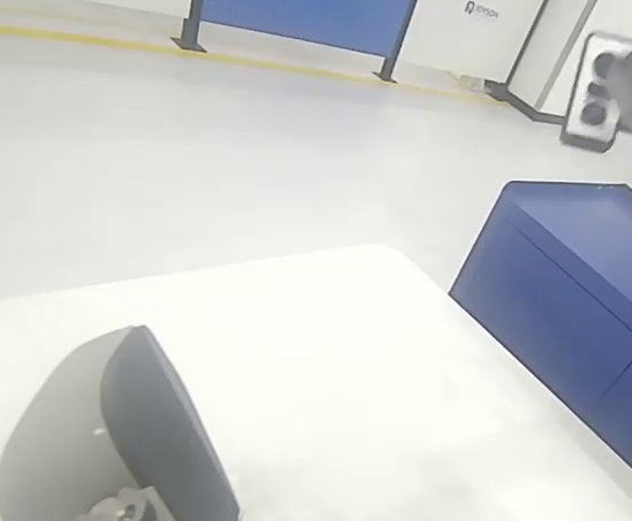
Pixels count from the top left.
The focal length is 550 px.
the spot at pixel 545,399 depth value: 67 centimeters
camera depth of the spot at pixel 276,339: 63 centimeters
depth offset the spot at pixel 442,28 relative to the spot at pixel 461,230: 146 centimeters
which nearer the spot at pixel 103,52 vs the spot at pixel 471,465: the spot at pixel 471,465
